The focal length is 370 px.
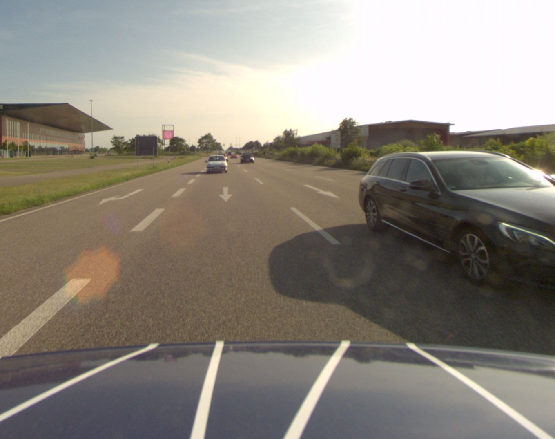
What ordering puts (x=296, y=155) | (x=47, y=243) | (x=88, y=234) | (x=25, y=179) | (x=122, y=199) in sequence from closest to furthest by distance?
(x=47, y=243) < (x=88, y=234) < (x=122, y=199) < (x=25, y=179) < (x=296, y=155)

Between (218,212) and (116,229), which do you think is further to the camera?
(218,212)

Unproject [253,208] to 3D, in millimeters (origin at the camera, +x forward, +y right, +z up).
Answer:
(11009, -760, 331)

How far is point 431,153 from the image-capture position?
1953 cm

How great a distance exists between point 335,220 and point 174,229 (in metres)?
3.73

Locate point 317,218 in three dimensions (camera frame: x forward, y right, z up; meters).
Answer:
(9.37, 0.88, 0.05)

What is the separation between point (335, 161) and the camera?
33401 mm

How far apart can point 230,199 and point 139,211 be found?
11.3ft

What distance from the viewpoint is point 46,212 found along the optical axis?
10.6 metres

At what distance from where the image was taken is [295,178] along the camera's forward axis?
2169cm

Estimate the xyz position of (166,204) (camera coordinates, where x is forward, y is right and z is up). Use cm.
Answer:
(1192, -369, 48)

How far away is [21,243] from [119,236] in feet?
6.26

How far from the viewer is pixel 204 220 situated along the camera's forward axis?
30.2ft

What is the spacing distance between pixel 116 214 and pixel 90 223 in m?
1.29

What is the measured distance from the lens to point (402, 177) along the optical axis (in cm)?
830

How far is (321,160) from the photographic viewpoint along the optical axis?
37739 millimetres

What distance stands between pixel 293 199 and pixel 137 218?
538cm

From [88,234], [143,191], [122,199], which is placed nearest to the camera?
[88,234]

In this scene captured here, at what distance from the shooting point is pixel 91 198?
1372 centimetres

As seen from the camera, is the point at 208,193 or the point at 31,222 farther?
the point at 208,193

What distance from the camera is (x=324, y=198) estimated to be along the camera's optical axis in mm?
13077

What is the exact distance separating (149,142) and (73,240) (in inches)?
1378

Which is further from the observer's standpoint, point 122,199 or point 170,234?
point 122,199
